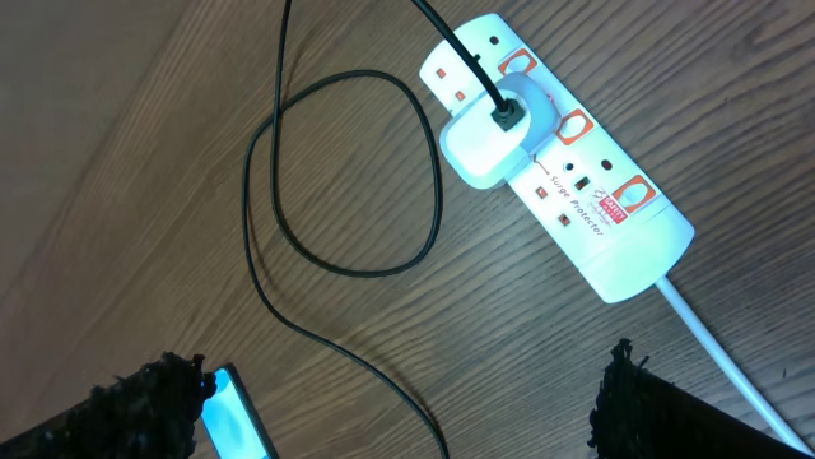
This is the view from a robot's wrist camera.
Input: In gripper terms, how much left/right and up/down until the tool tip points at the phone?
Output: Go 7.2 inches to the left and 11.5 inches down.
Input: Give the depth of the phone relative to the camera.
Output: 17.0 inches.
